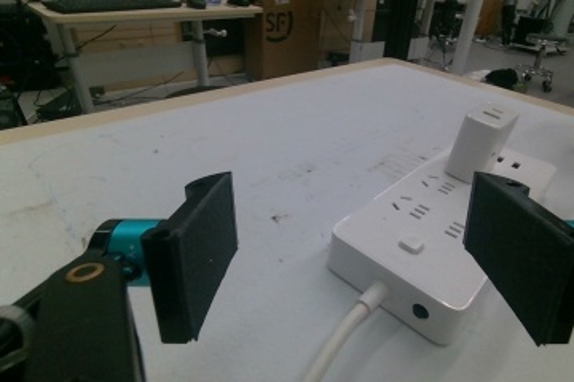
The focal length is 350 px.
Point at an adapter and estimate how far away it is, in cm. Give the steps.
Position in the image: (482, 139)
Opposite edges: (459, 179), (497, 106)
Span in pixels = sqrt((497 - 459)^2 + (179 - 106)^2) = 82 px
Actual span ≈ 6.3 cm
Depth = focal length * actual span / span in pixels = 350 * 6.3 / 82 = 26.9 cm
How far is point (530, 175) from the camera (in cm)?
28.7
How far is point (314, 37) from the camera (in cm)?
271.4
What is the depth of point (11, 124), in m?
1.253
